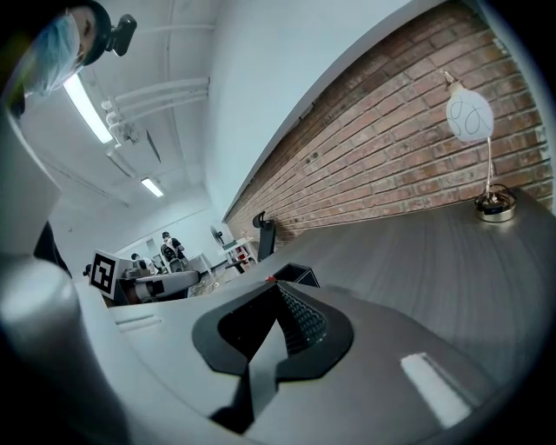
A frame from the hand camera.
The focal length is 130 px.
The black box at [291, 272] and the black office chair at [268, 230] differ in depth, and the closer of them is the black box.
